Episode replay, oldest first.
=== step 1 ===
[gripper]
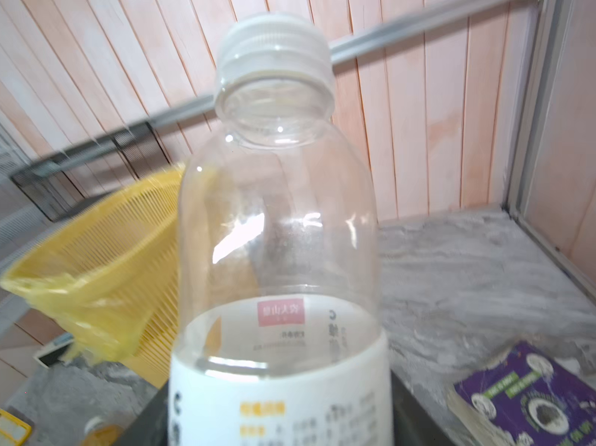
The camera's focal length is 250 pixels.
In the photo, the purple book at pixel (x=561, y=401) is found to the right of the gripper.
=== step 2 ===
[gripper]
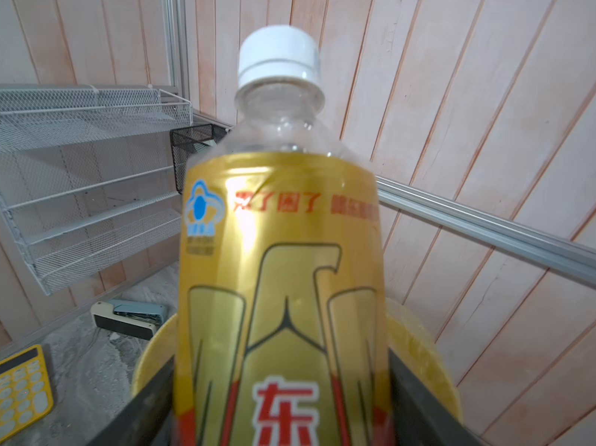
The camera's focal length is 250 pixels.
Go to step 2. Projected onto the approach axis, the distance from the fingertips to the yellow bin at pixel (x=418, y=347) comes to 111 mm.
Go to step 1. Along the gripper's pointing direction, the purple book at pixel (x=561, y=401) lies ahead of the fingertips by 92 mm.
